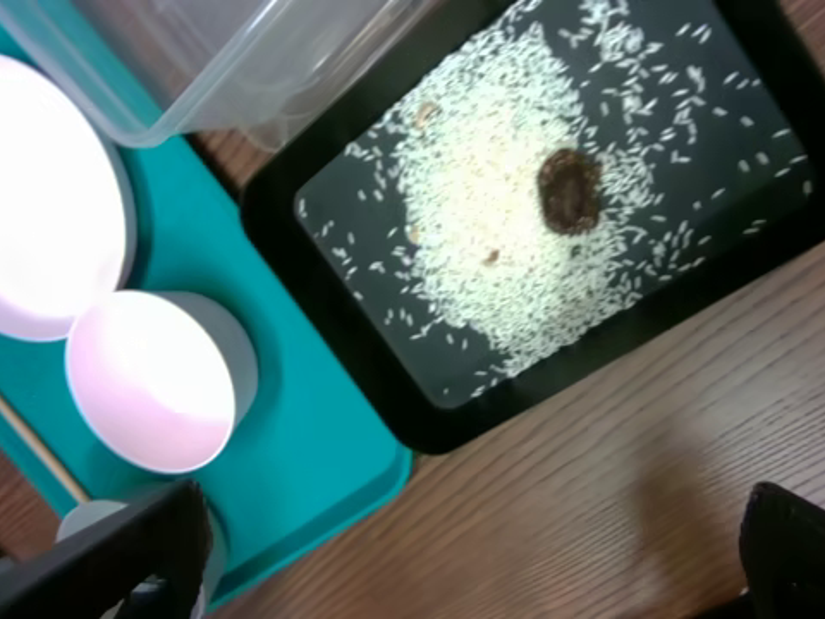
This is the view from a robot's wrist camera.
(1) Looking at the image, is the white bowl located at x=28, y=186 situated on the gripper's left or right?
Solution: left
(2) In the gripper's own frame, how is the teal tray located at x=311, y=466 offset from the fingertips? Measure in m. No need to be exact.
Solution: 0.11 left, then 0.19 down, then 0.24 forward
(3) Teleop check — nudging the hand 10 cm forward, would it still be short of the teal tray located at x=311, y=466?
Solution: Yes.
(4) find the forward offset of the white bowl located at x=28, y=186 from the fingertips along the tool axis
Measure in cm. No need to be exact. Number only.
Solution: 30
